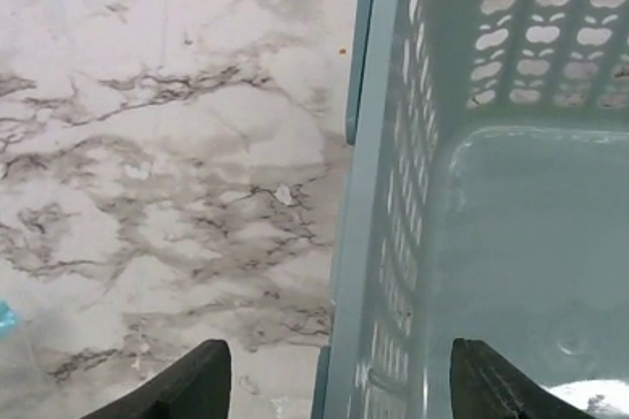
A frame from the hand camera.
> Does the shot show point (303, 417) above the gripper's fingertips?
No.
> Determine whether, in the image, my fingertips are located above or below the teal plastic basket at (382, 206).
In the image, the fingertips are below the teal plastic basket at (382, 206).
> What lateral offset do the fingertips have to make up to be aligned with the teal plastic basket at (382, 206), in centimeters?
1.2 cm right, approximately.
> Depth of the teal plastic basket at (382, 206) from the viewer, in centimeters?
I'd say 18.2 cm.
